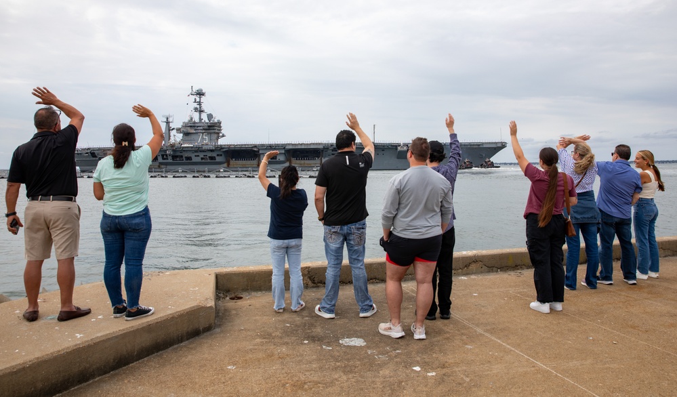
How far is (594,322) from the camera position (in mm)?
3424

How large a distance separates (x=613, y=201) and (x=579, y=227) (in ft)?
1.77

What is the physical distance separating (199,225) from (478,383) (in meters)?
17.4

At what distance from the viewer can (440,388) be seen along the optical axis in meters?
2.38

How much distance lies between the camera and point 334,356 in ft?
9.23

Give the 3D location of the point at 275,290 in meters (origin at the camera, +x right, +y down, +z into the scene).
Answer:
(-0.52, 0.76, 3.68)

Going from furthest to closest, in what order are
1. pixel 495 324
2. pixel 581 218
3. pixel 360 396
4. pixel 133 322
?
1. pixel 581 218
2. pixel 495 324
3. pixel 133 322
4. pixel 360 396

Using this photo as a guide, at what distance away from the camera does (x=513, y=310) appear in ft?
12.3

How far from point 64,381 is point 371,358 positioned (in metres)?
1.71

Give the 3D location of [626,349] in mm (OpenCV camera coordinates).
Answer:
(1871, 979, 2902)

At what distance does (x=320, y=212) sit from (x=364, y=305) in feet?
2.73

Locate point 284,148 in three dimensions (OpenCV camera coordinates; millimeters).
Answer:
(-7609, -7175, 63500)

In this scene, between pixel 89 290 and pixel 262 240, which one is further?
pixel 262 240

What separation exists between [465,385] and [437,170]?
1.68m

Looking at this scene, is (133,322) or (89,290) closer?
(133,322)

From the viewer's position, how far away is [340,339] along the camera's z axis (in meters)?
3.10

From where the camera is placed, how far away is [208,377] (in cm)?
252

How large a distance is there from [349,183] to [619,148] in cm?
311

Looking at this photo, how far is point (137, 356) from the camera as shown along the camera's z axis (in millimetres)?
2748

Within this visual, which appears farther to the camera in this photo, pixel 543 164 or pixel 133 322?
pixel 543 164

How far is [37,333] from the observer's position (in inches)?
105

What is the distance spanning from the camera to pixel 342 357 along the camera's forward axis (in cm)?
279

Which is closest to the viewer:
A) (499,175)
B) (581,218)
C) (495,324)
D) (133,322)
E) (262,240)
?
(133,322)
